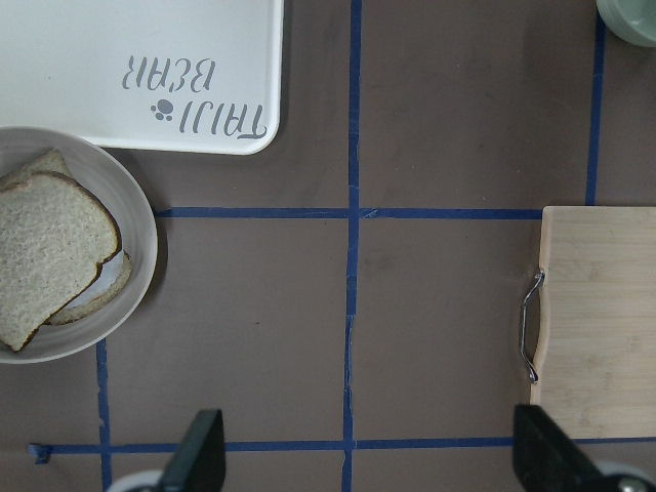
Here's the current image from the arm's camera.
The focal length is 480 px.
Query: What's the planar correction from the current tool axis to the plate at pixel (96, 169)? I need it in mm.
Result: 231 mm left, 97 mm up
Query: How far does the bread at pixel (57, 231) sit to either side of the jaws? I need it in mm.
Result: 264 mm left
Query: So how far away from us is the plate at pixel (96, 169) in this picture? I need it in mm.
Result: 445 mm
